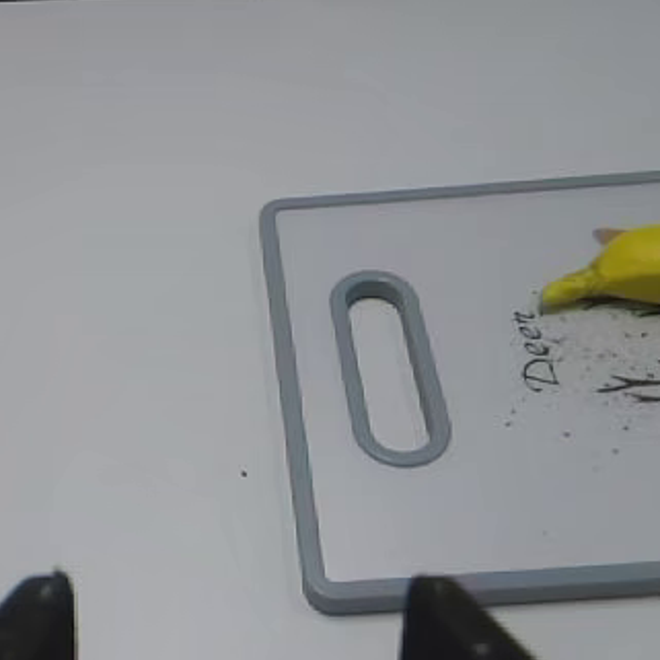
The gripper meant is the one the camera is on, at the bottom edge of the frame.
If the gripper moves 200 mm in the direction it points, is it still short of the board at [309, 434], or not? Yes.
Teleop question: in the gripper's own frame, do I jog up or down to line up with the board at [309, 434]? Shift down.
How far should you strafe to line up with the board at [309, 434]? Probably 1.3 in to the right.
